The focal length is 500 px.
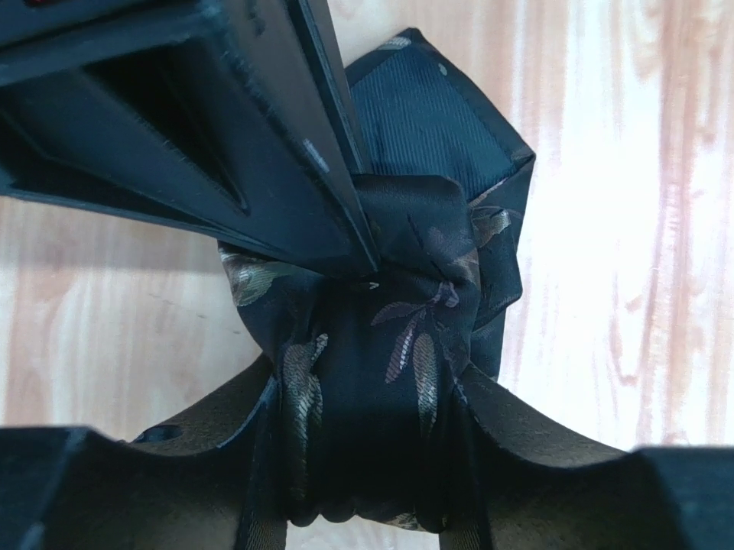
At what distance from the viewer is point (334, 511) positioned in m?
0.108

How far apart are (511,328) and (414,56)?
3.51 inches

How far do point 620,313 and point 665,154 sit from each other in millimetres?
54

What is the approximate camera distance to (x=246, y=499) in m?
0.069

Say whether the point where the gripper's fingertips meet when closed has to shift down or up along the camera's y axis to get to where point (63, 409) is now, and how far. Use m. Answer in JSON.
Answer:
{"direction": "down", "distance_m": 0.023}

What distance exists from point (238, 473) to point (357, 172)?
84mm

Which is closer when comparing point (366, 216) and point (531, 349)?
point (366, 216)

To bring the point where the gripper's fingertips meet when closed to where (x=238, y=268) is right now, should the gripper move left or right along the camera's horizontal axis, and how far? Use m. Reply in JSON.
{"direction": "left", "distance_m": 0.033}

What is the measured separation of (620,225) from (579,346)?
0.042 m

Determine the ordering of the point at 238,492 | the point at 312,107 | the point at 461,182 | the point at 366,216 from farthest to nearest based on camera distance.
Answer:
the point at 461,182 → the point at 366,216 → the point at 312,107 → the point at 238,492

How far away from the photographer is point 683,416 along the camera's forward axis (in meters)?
0.159

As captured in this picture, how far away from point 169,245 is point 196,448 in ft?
0.350

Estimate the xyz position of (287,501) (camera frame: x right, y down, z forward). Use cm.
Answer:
(-1.6, 4.7, 10.2)

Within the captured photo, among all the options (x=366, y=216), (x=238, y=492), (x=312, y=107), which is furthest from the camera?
(x=366, y=216)

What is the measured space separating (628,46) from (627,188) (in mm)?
47

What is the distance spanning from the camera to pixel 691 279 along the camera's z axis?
0.527 feet

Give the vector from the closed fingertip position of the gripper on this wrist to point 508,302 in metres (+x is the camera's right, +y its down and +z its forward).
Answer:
(0.044, -0.012, 0.004)

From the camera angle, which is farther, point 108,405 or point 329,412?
point 108,405

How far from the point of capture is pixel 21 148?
0.307ft

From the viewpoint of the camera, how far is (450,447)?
95 millimetres

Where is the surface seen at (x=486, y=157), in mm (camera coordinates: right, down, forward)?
(35, -34, 144)

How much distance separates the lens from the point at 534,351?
0.523 feet

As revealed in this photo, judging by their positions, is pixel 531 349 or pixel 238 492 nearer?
pixel 238 492

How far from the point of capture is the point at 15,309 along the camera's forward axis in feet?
0.518

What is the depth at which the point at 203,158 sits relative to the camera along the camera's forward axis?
93 millimetres

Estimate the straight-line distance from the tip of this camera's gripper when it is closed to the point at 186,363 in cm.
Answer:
5.9

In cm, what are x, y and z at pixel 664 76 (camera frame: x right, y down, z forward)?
(9.8, -6.5, 16.2)
